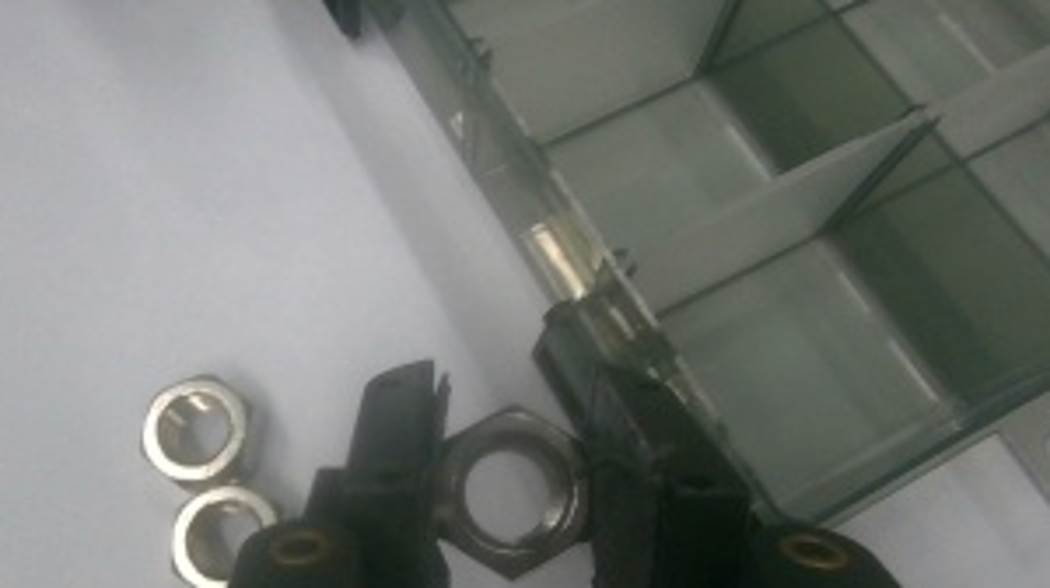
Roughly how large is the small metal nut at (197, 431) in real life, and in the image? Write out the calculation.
Physical span ≈ 2.1 cm
Edges: (197, 379), (197, 484)
Apparent span = 484 - 379 = 105 px
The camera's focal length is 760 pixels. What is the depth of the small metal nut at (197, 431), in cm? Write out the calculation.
Distance = focal length · physical span / apparent span = 760 · 2.1 / 105 = 15.2 cm
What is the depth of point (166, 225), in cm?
17.6
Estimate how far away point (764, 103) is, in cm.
16.7
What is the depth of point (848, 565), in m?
0.068
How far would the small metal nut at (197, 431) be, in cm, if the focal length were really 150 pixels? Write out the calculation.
Distance = focal length · physical span / apparent span = 150 · 2.1 / 105 = 3.0 cm
